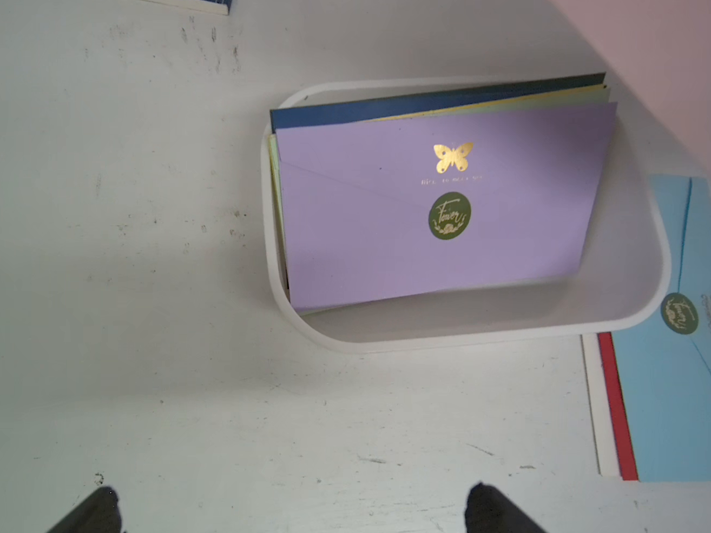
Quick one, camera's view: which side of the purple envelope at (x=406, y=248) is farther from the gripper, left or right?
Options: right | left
right
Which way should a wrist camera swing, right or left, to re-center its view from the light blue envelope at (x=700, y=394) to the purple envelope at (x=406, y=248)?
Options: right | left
left
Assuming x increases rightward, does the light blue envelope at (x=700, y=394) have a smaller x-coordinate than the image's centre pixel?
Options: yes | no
no
